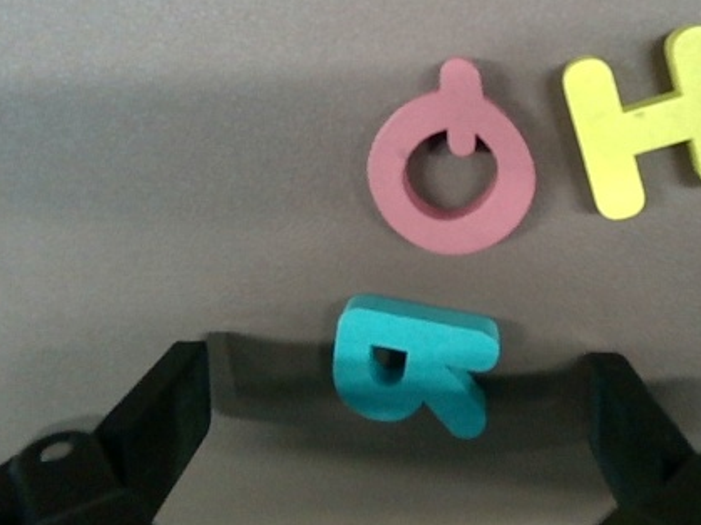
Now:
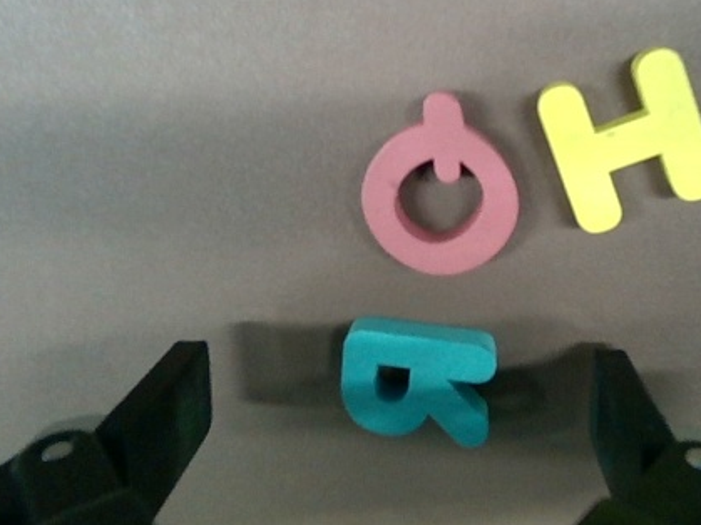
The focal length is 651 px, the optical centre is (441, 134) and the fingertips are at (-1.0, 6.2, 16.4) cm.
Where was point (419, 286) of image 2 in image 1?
[422, 266]
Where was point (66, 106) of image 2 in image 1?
[59, 82]
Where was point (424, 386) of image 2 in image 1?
[420, 371]
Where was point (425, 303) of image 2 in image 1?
[427, 284]
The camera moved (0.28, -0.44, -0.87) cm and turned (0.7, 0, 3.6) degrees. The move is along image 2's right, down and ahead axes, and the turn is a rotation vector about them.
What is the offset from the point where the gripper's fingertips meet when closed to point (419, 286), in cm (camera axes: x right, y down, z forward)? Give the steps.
Same point in image 1: (422, 266)
Lens distortion: small
Corrected for the turn = (422, 266) rotated by (-0.7, 0, -3.6) degrees = (431, 275)
Shift in x = 431 − 419 = 12 px
Pixels from centre = 431 − 441 = -10 px
Depth = (focal length × move right − pixels from centre × move ahead) ÷ shift = (651 × 0.28 − (-10) × (-0.87)) ÷ 12 = (182.28 − 8.7) ÷ 12 = 173.58 ÷ 12 = 14.5 cm
Right of the camera = (x − centre x) × depth ÷ focal length = (419 − 441) × 14.5 ÷ 651 = -0.5 cm
Down from the camera = (y − centre y) × depth ÷ focal length = (286 − 134) × 14.5 ÷ 651 = 3.4 cm
Offset = (right, down, depth) − fingertips = (-0.5, 3.4, 14.5) − (-1.0, 6.2, 16.4) = (0.5, -2.8, -1.9) cm
Between the fingers? no
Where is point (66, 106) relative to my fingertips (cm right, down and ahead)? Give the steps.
Same point in image 1: (59, 82)
Lens distortion: small
Corrected for the turn = (59, 82) rotated by (-0.7, 0, -3.6) degrees = (57, 114)
Shift in x = 57 − 66 = -9 px, too small to triangulate
Estimated depth ≈ 14.4 cm
Right of the camera = (x − centre x) × depth ÷ focal length = (66 − 441) × 14.4 ÷ 651 = -8.3 cm
Down from the camera = (y − centre y) × depth ÷ focal length = (106 − 134) × 14.4 ÷ 651 = -0.6 cm
Offset = (right, down, depth) − fingertips = (-8.3, -0.6, 14.4) − (-1.0, 6.2, 16.4) = (-7.3, -6.8, -2.0) cm
Between the fingers? no
